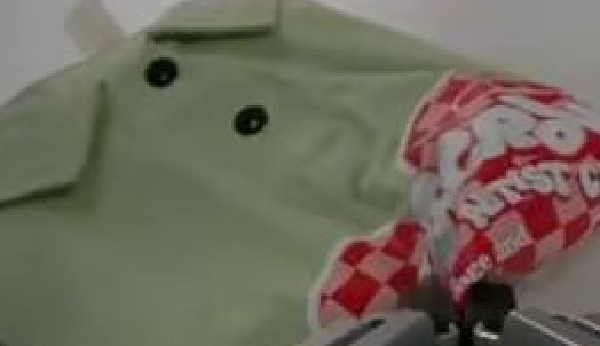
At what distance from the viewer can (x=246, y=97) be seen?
0.37 m

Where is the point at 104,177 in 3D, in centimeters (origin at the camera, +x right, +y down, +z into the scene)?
(-8.1, 0.1, 34.1)

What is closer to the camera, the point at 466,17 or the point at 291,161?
the point at 291,161

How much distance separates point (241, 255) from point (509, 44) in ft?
0.73

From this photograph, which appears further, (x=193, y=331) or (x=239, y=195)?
(x=239, y=195)

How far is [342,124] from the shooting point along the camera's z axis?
34.0cm

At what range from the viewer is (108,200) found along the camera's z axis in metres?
0.33

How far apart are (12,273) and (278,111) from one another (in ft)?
0.42

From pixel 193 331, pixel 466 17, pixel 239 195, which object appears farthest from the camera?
pixel 466 17

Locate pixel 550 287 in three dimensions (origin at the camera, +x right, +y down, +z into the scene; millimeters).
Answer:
(90, 42, 266)

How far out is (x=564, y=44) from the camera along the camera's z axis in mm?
411

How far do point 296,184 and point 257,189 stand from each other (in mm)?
16

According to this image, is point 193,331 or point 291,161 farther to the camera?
point 291,161

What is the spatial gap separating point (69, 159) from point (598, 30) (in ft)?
0.94

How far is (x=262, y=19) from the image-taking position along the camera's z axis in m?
0.40

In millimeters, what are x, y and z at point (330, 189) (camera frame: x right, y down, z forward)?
(13, 6, 308)

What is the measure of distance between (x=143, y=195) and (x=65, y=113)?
0.07 m

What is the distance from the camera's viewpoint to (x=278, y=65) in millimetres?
386

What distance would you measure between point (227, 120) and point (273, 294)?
11.4cm

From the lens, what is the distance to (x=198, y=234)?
0.986 feet

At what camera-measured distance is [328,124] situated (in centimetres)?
34.2

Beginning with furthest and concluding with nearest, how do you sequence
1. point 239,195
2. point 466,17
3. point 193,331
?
point 466,17 → point 239,195 → point 193,331

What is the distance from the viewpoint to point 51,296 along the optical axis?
28.5 centimetres
